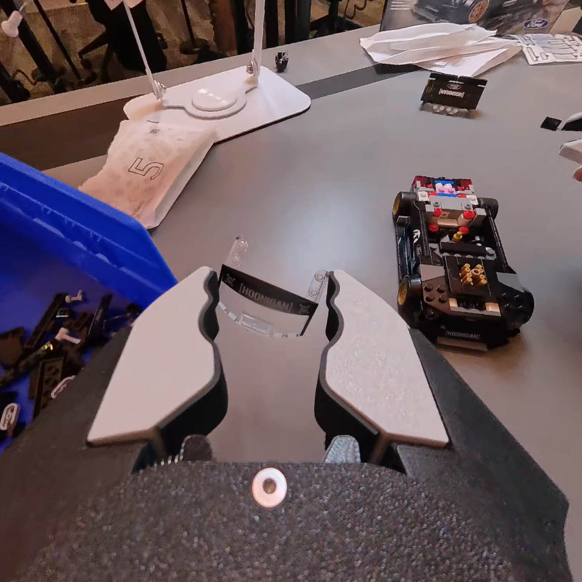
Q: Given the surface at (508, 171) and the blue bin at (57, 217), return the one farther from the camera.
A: the surface at (508, 171)
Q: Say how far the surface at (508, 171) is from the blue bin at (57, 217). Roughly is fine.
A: 41 cm
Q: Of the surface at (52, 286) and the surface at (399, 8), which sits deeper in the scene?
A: the surface at (399, 8)
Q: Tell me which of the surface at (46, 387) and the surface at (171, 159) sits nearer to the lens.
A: the surface at (46, 387)
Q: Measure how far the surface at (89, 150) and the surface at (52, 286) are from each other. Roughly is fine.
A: 21 cm
